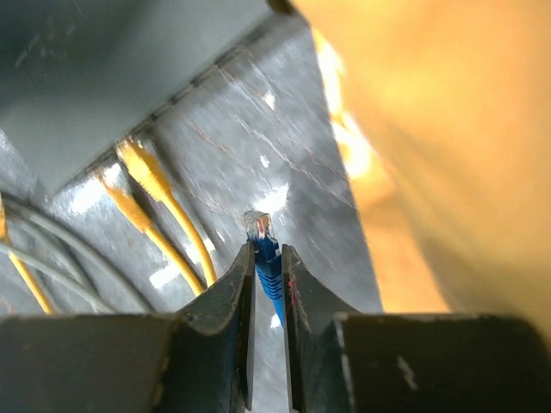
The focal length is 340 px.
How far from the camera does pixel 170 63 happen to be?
0.506ft

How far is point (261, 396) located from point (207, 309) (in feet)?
0.68

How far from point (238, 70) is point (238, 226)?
3.22 inches

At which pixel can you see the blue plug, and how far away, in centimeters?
[259,231], 14.3 centimeters

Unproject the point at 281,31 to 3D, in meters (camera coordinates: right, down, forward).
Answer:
(0.003, -0.072, 0.138)

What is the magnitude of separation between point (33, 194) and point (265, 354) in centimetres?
19.7

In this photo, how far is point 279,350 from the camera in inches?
8.71

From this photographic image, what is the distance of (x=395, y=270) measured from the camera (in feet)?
0.52

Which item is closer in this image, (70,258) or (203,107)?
(203,107)

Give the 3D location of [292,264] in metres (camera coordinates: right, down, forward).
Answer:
(0.006, 0.020, 0.117)

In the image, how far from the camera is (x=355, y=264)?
174 mm

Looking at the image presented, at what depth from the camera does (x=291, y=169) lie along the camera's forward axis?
163 mm

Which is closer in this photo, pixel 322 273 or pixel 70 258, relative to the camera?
pixel 322 273

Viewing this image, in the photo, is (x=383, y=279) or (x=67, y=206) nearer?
(x=383, y=279)

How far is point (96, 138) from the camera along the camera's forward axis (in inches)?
6.37

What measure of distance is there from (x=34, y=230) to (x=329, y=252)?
0.21m

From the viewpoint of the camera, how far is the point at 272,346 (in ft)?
0.73

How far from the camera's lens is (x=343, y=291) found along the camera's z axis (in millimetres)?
184
